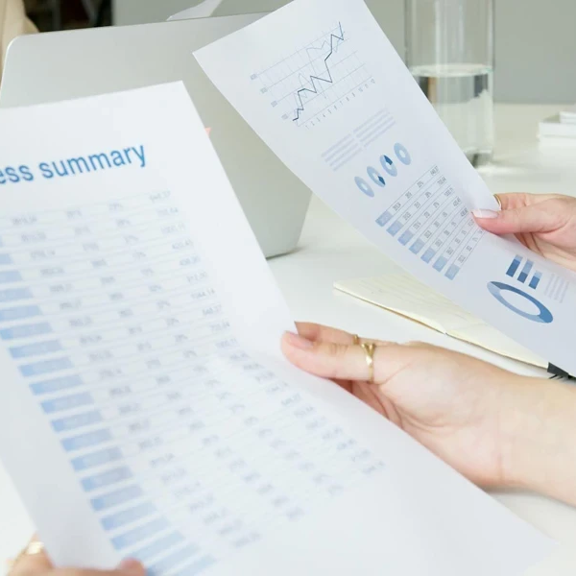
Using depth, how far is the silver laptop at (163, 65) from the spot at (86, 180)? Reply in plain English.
The direct distance between the silver laptop at (163, 65) and the spot at (86, 180) works out to 303 millimeters.
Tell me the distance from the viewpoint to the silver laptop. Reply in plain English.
Relative to the camera, the silver laptop sits at a depth of 1061 millimeters.
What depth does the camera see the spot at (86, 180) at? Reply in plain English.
Along the camera's viewing axis, the spot at (86, 180) is 777 millimeters out.
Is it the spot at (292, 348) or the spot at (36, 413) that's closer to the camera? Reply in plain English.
Of the two, the spot at (292, 348) and the spot at (36, 413), the one nearest the camera is the spot at (36, 413).
